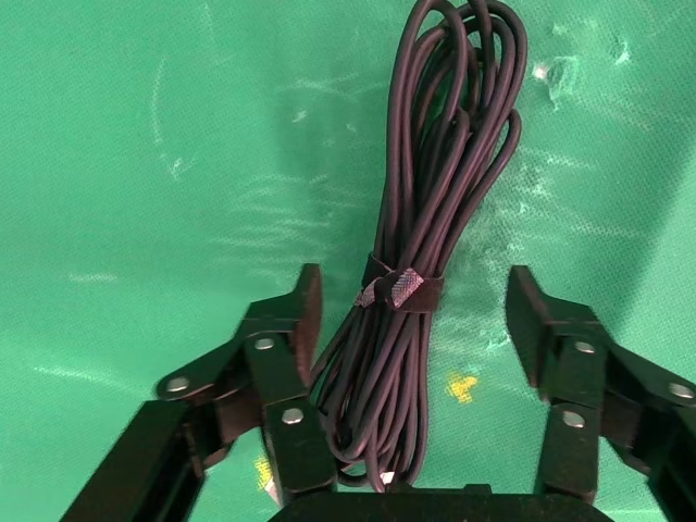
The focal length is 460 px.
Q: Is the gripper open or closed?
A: Open
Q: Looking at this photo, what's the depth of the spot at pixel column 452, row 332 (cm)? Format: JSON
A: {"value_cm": 18.9}
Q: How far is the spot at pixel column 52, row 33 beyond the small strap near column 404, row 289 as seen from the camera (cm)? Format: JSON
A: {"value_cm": 3.0}
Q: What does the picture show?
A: A dark cable, looped and tied in a bundle, lies on a worn green surface between the black jaws of a gripper.
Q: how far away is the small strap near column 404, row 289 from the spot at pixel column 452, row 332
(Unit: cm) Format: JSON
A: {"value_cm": 5.1}
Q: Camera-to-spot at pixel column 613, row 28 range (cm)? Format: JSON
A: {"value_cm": 15.2}
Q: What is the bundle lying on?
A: The bundle of cable is lying on a scuffed green surface.
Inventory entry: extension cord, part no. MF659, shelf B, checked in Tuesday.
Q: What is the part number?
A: The part number is MF659.
